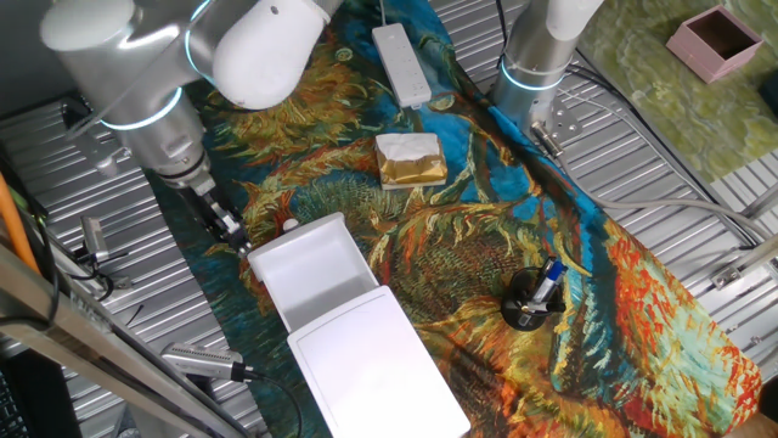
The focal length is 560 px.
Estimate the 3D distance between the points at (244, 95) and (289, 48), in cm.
6.6
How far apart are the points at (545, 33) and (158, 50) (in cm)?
64.7
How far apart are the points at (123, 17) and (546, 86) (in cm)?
77.2
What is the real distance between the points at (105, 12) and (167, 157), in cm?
19.0
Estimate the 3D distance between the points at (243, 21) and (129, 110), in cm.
17.9
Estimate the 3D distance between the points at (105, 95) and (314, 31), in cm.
23.5
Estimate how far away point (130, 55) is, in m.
0.574
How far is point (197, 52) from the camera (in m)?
0.573
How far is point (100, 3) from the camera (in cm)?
53.2
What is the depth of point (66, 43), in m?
0.545
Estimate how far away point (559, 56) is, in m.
1.006
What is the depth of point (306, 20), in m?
0.562
